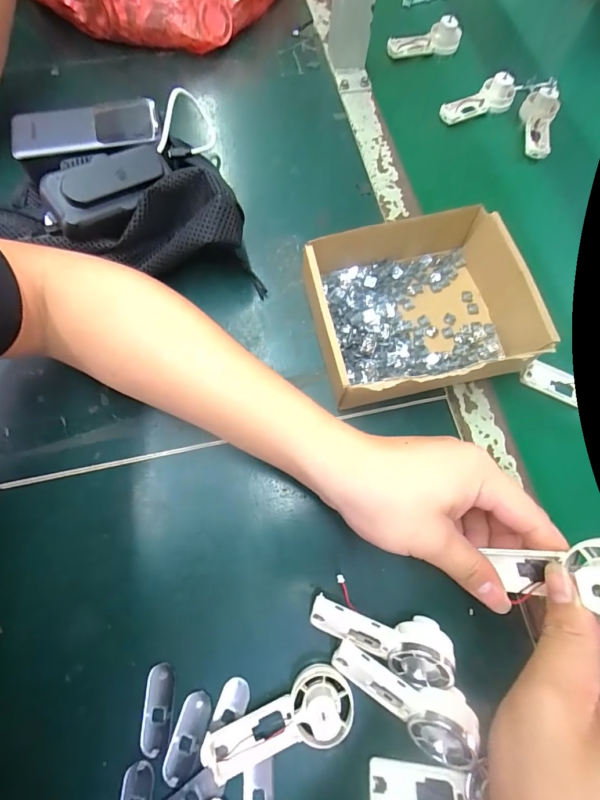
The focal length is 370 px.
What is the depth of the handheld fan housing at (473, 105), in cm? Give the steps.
Edges: (442, 121), (514, 79)
Physical span ≈ 10.1 cm
Span in pixels = √((514 - 442)² + (121 - 79)²) = 83 px
Depth = focal length · physical span / span in pixels = 370 · 10.1 / 83 = 45.0 cm
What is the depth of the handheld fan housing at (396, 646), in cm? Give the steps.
Edges: (309, 620), (454, 653)
Physical span ≈ 9.9 cm
Span in pixels = √((454 - 309)² + (653 - 620)²) = 149 px
Depth = focal length · physical span / span in pixels = 370 · 9.9 / 149 = 24.6 cm
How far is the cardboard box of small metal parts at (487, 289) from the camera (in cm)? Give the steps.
Edges: (315, 332), (535, 284)
Physical span ≈ 19.2 cm
Span in pixels = √((535 - 315)² + (332 - 284)²) = 225 px
Depth = focal length · physical span / span in pixels = 370 · 19.2 / 225 = 31.6 cm
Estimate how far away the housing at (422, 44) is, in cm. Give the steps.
Edges: (390, 57), (461, 28)
Physical span ≈ 10.1 cm
Span in pixels = √((461 - 390)² + (57 - 28)²) = 77 px
Depth = focal length · physical span / span in pixels = 370 · 10.1 / 77 = 48.5 cm
